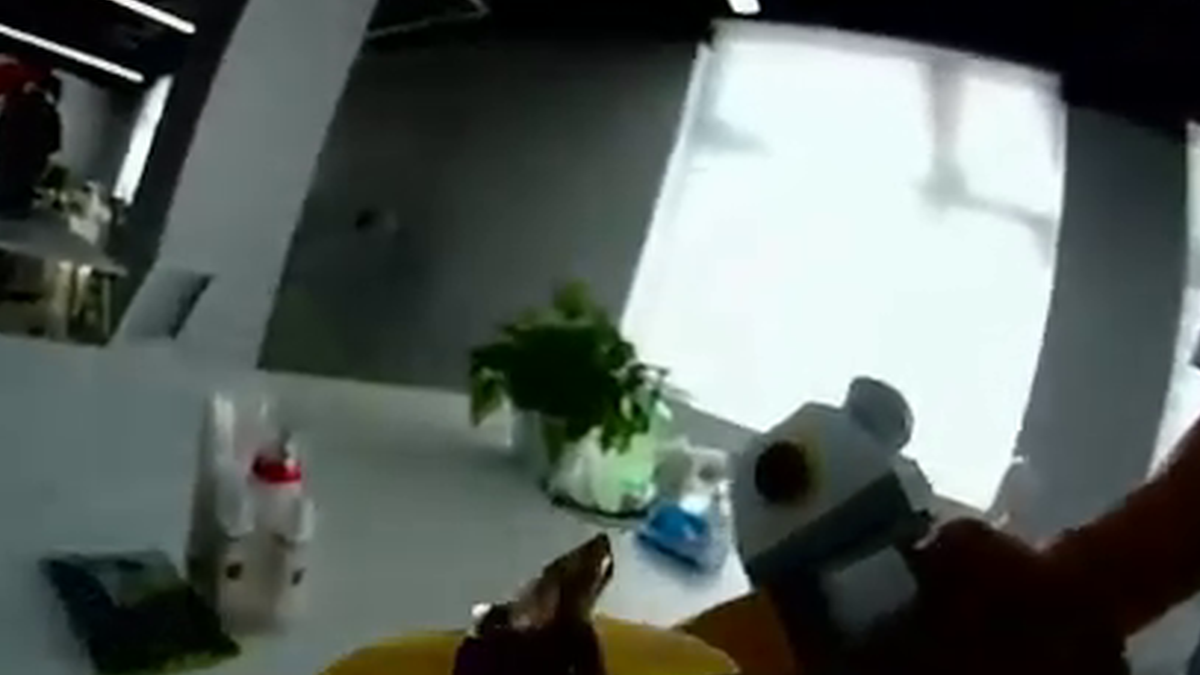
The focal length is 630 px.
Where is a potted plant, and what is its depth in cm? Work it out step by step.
Location: (576, 384)
Endpoints: (505, 326), (616, 453)
Span in pixels = √((616 - 505)² + (453 - 326)²) = 169 px
Physical span ≈ 33.1 cm
Distance from the camera = focal length · physical span / span in pixels = 630 · 33.1 / 169 = 123.4 cm
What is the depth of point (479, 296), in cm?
315.8
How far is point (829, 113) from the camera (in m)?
2.383
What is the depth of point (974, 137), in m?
2.004
